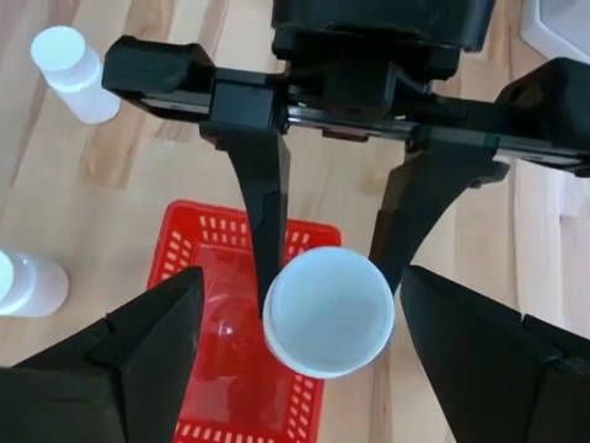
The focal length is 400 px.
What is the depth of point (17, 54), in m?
0.343
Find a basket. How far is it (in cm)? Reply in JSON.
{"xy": [250, 400], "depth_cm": 27.7}
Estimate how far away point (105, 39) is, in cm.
35.1
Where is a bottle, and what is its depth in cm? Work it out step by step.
Pixel: (68, 60)
Endpoints: (56, 92), (98, 56)
Apparent span = √((98 - 56)² + (92 - 56)²) = 55 px
Physical span ≈ 3.9 cm
Distance = focal length × physical span / apparent span = 400 × 3.9 / 55 = 28.4 cm
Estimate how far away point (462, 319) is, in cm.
8.0
